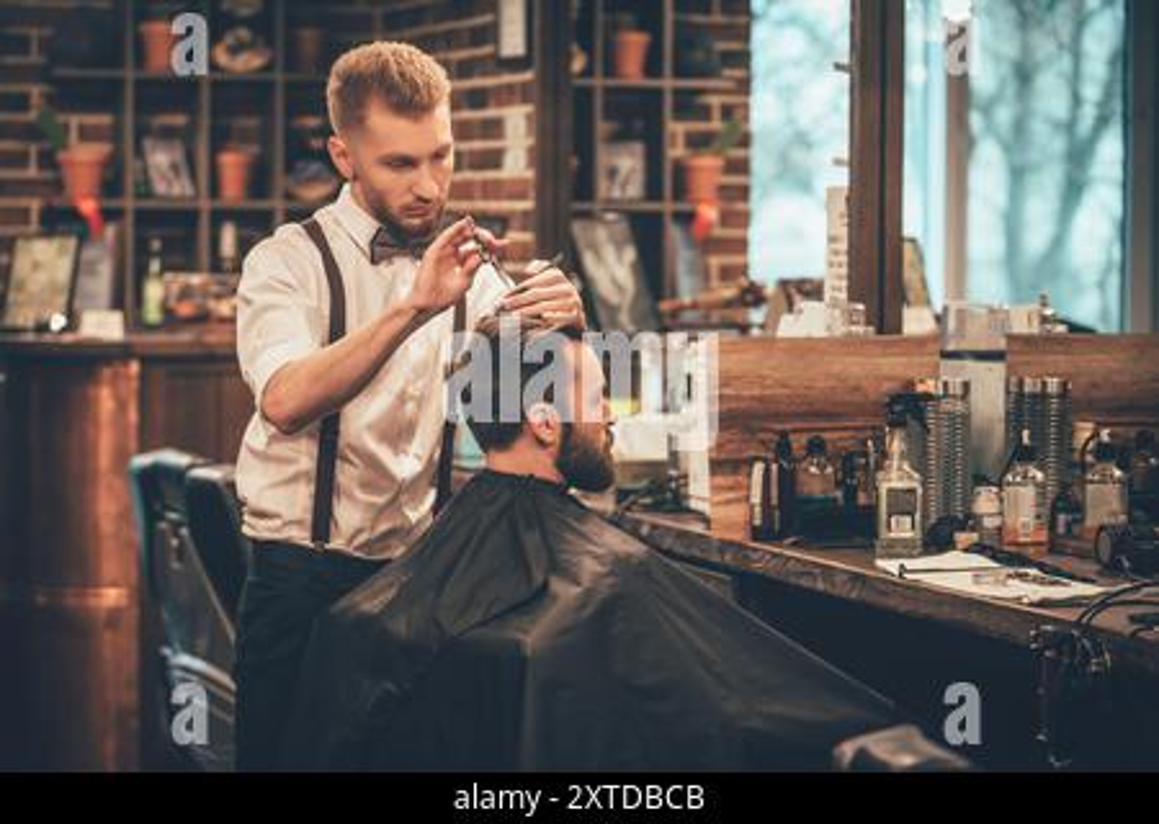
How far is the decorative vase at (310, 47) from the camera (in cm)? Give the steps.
Opposite edges: (308, 26), (308, 73)
True size ~ 15.1 cm
Size in the image = 73 - 26 = 47 px
Focal length ~ 2060 px
Distance = focal length * true size / size in the image = 2060 * 15.1 / 47 = 661.8 cm
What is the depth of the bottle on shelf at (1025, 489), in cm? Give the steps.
Opposite edges: (1024, 428), (1025, 548)
True size ~ 18.7 cm
Size in the image = sqrt((1025 - 1024)**2 + (548 - 428)**2) = 120 px
Distance = focal length * true size / size in the image = 2060 * 18.7 / 120 = 321.0 cm
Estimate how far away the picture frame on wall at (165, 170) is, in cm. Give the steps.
Opposite edges: (159, 136), (174, 197)
True size ~ 19.7 cm
Size in the image = sqrt((174 - 159)**2 + (197 - 136)**2) = 63 px
Distance = focal length * true size / size in the image = 2060 * 19.7 / 63 = 644.2 cm
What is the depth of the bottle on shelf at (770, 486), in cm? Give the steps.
Opposite edges: (780, 431), (780, 541)
True size ~ 18.2 cm
Size in the image = 541 - 431 = 110 px
Distance = focal length * true size / size in the image = 2060 * 18.2 / 110 = 340.8 cm
